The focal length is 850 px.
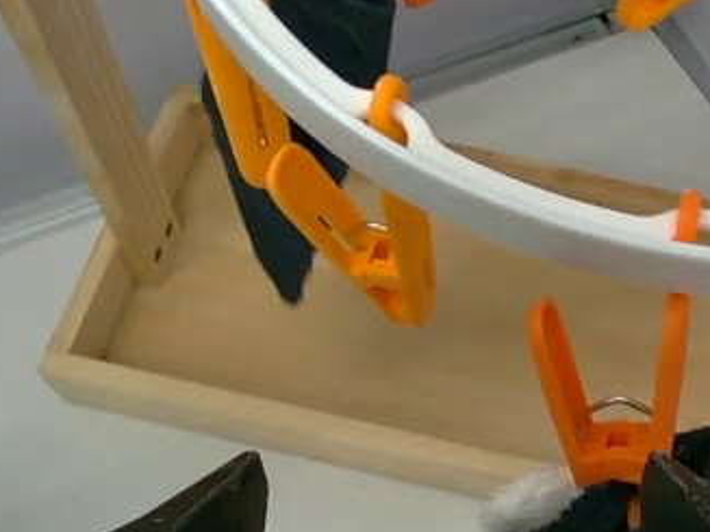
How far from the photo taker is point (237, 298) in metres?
0.611

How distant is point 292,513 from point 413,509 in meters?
0.077

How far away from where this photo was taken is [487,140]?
2.243 feet

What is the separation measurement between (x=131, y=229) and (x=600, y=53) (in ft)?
1.377

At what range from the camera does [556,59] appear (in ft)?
2.382

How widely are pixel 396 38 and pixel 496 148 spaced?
0.458 ft

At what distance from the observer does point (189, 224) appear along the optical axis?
64.4 cm

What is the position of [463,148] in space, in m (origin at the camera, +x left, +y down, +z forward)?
(-0.079, -0.084, 0.619)

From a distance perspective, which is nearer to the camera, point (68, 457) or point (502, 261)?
point (68, 457)

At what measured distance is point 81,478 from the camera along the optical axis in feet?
1.816

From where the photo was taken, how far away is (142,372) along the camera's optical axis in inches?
21.07

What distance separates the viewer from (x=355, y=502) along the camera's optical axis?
21.12 inches

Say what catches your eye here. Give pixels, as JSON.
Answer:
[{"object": "orange clip", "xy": [611, 465]}]

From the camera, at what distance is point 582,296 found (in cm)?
60.1

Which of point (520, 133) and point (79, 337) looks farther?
point (520, 133)

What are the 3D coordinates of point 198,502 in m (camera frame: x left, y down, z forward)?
(0.021, 0.032, 0.117)

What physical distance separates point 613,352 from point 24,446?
39.5cm
